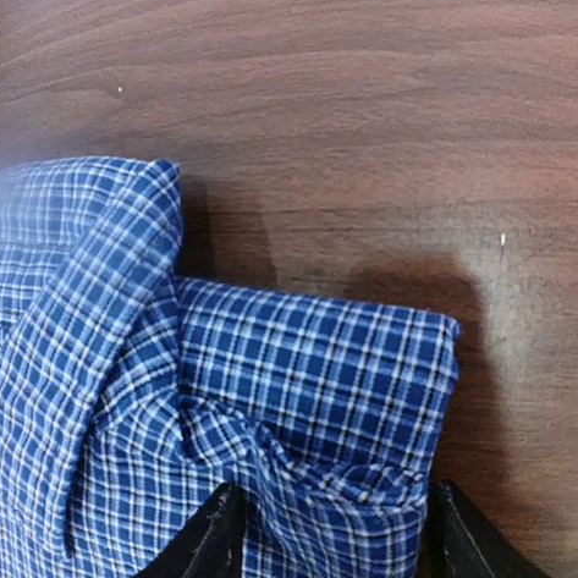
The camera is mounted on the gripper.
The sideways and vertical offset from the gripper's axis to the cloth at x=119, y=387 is 51 mm to the left and 29 mm up.
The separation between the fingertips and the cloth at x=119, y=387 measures 59 mm.
